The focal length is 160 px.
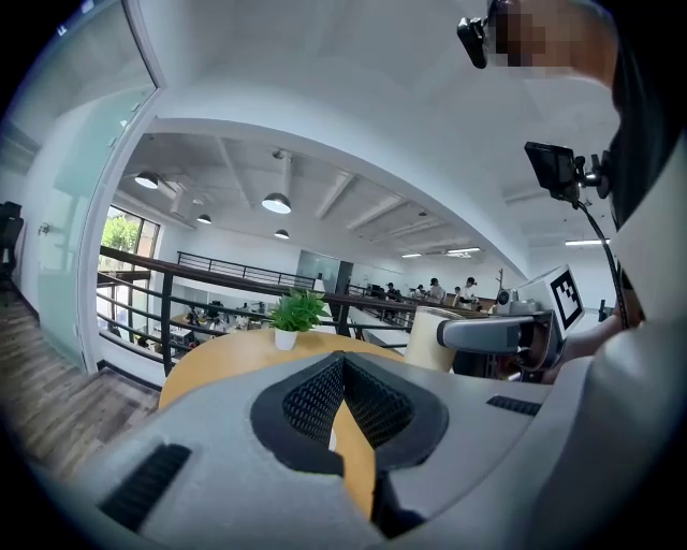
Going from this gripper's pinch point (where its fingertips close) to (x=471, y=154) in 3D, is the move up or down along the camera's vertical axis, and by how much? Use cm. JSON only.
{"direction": "up", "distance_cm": 197.7}

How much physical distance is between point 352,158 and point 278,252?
5753 mm

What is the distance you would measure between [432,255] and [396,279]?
1.825 meters

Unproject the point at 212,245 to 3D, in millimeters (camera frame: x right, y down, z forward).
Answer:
(-5215, -1095, 5377)

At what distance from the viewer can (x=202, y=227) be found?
17.001ft

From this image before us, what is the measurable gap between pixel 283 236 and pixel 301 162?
2.676 metres

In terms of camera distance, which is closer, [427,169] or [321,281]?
[427,169]

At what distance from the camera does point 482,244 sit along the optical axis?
235.5 cm

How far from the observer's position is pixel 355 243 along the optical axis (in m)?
6.900

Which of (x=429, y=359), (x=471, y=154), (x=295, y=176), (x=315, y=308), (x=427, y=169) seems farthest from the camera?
(x=295, y=176)

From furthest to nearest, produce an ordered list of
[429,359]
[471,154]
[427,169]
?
[471,154]
[427,169]
[429,359]

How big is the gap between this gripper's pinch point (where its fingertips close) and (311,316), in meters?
0.570

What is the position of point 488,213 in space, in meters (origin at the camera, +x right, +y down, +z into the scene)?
(2.595, -1.069, 2.228)

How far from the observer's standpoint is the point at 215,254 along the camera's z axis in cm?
543.3

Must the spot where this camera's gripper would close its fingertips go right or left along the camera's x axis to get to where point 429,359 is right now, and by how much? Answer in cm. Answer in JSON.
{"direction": "right", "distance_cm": 7.9}

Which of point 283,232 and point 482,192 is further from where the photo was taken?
point 283,232

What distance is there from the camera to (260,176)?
4.024 metres

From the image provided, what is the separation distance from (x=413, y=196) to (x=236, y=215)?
21.757ft

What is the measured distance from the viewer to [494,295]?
4.534 m

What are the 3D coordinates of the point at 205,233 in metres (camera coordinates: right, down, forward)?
(-5.501, -1.574, 5.249)

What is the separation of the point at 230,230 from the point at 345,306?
261.22 inches

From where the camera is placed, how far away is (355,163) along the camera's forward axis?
1323 mm

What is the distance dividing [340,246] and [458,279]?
501.8 cm

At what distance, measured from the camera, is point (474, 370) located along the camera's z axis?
0.137 m

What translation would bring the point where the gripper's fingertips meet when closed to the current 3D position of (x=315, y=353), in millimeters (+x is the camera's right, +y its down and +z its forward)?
(-138, 319, 585)

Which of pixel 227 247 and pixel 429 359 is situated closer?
pixel 429 359

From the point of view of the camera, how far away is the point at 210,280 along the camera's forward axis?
92.2 cm
